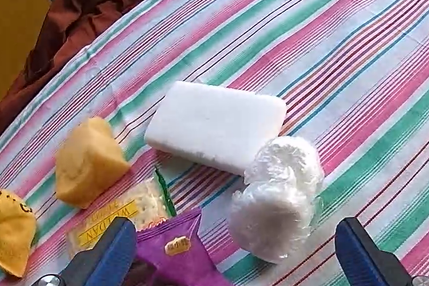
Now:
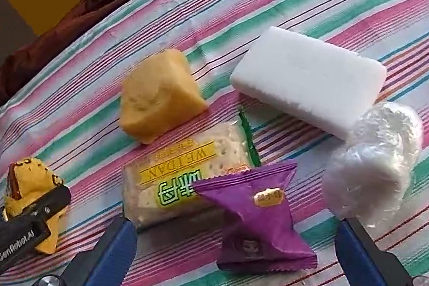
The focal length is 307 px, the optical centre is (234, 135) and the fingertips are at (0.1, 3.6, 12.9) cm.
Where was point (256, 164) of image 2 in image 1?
[173, 215]
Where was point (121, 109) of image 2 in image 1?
[57, 180]
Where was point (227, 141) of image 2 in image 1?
[146, 197]
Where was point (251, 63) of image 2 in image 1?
[159, 122]
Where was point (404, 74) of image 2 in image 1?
[307, 101]
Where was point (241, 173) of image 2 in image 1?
[155, 227]
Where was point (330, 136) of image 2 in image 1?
[238, 176]
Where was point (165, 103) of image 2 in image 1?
[89, 172]
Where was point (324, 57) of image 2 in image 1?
[223, 104]
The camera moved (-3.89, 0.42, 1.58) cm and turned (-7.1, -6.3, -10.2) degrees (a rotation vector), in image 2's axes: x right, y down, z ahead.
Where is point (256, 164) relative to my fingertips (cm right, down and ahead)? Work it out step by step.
Match in image 1: (173, 215)
Lens distortion: small
Corrected for the turn = (173, 215) rotated by (7.1, 6.3, 10.2) degrees = (199, 166)
Parallax in x = 199 - 256 = -57 px
Pixels from centre = 199 - 234 = -35 px
Depth = (focal length * move right - pixels from centre * move ahead) / parallax = (307 * (-3.89) - (-35) * 1.58) / (-57) = (-1194.23 - (-55.3)) / (-57) = -1138.93 / (-57) = 20.0 cm
Right of the camera = (x - centre x) * depth / focal length = (256 - 234) * 20.0 / 307 = 1.4 cm
Down from the camera = (y - centre y) * depth / focal length = (164 - 135) * 20.0 / 307 = 1.9 cm
Offset = (right, down, depth) - fingertips = (1.4, 1.9, 20.0) - (0.1, 3.6, 12.9) = (1.3, -1.7, 7.1) cm
Would closing now pinch that exact spot? no
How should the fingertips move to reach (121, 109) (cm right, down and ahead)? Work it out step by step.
Match in image 1: (57, 180)
Lens distortion: too large to triangulate
Depth ~ 23.0 cm
Right of the camera ~ -8.9 cm
Down from the camera ~ -2.1 cm
Offset = (right, down, depth) - fingertips = (-8.9, -2.1, 23.0) - (0.1, 3.6, 12.9) = (-9.0, -5.7, 10.1) cm
Would closing now pinch that exact spot? no
